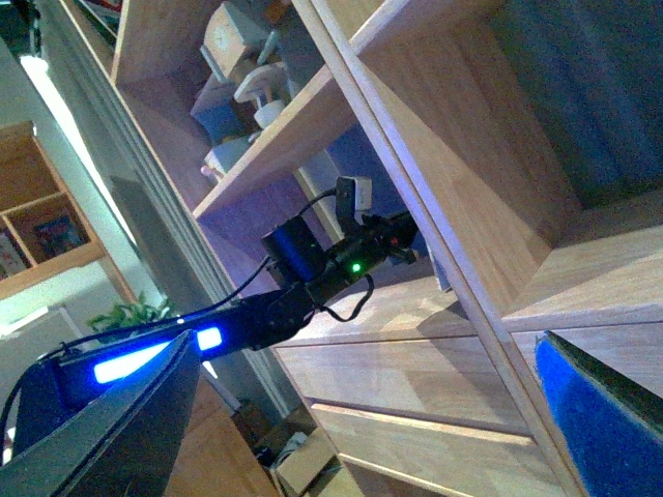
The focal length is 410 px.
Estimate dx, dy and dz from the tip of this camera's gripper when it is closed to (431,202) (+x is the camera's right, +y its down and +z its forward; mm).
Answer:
(99, -77, 341)

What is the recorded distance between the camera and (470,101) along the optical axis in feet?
1.700

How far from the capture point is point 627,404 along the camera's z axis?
0.074 meters

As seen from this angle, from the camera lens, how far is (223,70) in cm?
66.6

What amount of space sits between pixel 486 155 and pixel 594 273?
0.603 ft

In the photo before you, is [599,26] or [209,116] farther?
[209,116]

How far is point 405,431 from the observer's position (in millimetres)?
712

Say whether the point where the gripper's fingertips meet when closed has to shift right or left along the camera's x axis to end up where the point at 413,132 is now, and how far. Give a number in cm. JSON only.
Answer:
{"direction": "right", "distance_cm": 8.1}

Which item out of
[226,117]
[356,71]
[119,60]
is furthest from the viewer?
[226,117]

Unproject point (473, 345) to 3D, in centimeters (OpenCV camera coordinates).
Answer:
(17.7, 11.5, 51.1)

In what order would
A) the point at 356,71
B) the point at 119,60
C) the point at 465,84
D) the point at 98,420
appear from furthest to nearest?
the point at 119,60 > the point at 465,84 > the point at 356,71 > the point at 98,420

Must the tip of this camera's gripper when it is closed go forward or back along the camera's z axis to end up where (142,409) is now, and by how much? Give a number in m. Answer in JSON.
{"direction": "back", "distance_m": 0.027}

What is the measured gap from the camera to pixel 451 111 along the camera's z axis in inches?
19.32

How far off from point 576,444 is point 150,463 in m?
0.087

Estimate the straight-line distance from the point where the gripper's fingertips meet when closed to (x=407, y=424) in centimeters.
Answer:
66.9

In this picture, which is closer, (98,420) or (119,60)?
(98,420)

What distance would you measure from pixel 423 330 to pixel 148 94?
0.760 meters

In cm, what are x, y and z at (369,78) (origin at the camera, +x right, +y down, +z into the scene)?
(3.9, -18.1, 42.5)

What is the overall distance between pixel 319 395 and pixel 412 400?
0.299 m

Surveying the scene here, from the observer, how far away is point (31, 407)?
336 mm

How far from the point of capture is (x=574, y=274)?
468mm

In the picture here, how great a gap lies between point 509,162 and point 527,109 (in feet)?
0.401

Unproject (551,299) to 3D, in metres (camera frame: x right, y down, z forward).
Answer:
(0.238, 0.050, 0.443)

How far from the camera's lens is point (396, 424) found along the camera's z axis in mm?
723

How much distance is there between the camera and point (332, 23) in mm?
416

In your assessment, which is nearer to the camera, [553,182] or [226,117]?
[553,182]

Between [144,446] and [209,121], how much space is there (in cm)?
93.0
